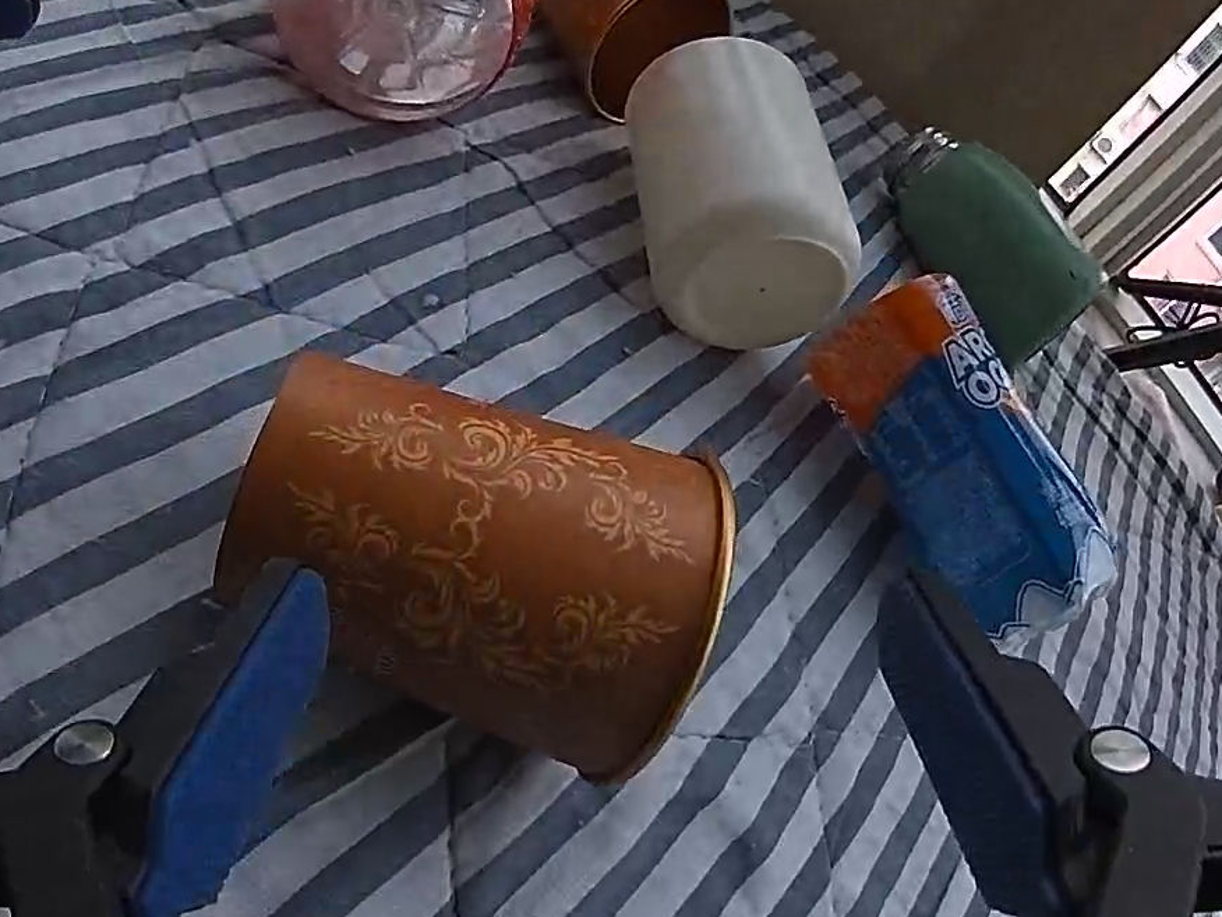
Question: To widen the gap between the orange cup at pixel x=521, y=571 and the green bottle at pixel x=978, y=225 by nudging only the green bottle at pixel x=978, y=225, which side of the green bottle at pixel x=978, y=225 do you touch, left or right, in the camera's view?
Answer: Left

Question: Turn this picture upside down. Is the green bottle at pixel x=978, y=225 then on the left or right of the orange cup?
Answer: Left

Question: If a cord tied at the lens exactly reached the green bottle at pixel x=978, y=225, would it be too short for the orange cup?
Answer: No

